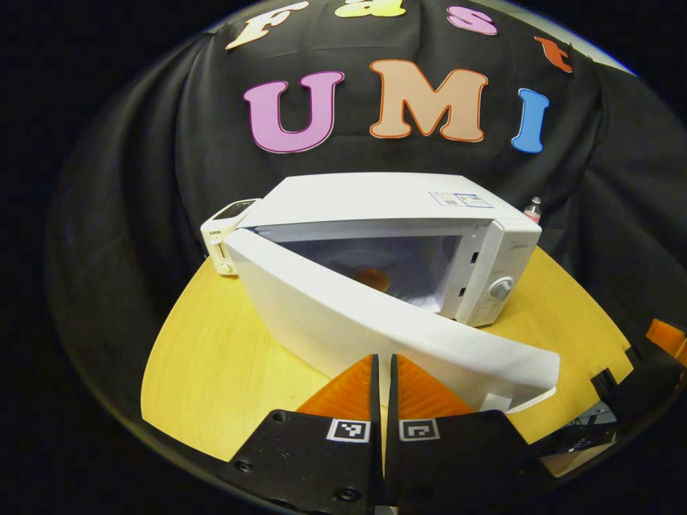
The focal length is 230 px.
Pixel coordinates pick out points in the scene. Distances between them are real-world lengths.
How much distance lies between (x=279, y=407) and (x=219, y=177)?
0.805 m

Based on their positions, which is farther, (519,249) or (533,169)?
(533,169)

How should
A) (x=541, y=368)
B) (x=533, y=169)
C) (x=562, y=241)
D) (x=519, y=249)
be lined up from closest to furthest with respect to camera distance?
(x=541, y=368) < (x=519, y=249) < (x=533, y=169) < (x=562, y=241)

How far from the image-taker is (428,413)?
73mm

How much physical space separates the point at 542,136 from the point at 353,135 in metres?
0.650

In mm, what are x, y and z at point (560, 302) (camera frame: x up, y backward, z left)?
(-128, -360, -524)

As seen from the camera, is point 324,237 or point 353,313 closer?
point 353,313

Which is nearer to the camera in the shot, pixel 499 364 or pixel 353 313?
pixel 499 364

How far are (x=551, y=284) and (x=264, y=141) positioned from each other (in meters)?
1.000

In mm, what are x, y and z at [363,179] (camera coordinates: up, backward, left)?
(165, -406, -34)

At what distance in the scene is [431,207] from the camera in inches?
11.03

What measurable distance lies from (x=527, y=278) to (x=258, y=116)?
3.228 ft

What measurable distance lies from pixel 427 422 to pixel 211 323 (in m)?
0.512

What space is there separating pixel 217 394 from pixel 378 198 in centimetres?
45.8

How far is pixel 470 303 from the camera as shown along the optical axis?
0.329 meters

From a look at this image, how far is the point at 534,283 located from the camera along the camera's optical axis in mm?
435

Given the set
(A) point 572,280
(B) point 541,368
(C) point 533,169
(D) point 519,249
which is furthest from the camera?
(C) point 533,169

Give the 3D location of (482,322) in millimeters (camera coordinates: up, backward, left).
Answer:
(-139, -353, -255)

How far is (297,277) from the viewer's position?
190mm

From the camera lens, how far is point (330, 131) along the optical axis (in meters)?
0.595

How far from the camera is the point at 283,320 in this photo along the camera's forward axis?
26.1 centimetres

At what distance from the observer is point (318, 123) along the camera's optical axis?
22.89 inches

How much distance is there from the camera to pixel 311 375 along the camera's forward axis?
1.089 ft
